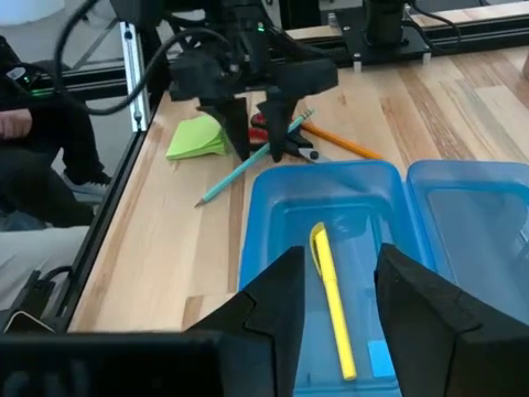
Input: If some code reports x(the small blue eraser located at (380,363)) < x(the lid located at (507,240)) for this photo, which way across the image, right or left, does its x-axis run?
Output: right
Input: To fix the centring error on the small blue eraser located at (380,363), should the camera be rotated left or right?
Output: right
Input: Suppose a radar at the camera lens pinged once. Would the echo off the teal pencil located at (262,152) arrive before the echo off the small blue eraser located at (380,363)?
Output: no
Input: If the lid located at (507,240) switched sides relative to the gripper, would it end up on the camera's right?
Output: no
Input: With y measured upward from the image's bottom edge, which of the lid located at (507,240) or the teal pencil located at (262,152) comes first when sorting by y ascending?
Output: the lid
